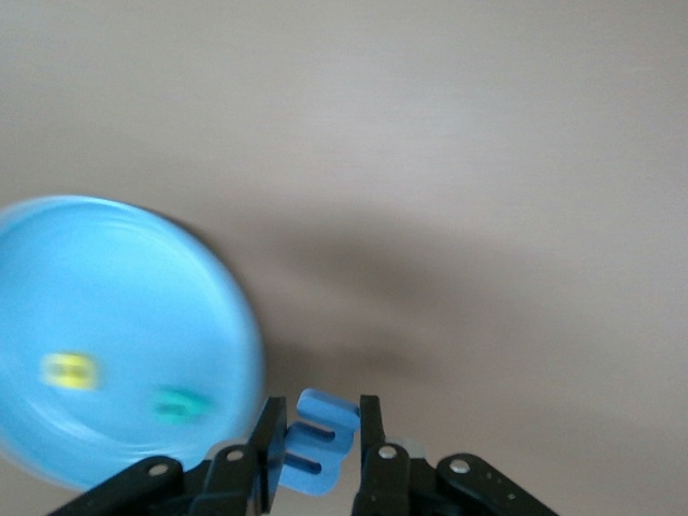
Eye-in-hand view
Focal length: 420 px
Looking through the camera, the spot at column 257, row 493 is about 116 millimeters away.
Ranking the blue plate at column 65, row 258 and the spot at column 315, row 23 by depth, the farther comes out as the blue plate at column 65, row 258.
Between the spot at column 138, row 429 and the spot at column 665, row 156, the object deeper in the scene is the spot at column 138, row 429.
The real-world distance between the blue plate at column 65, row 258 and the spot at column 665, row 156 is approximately 370 millimeters.
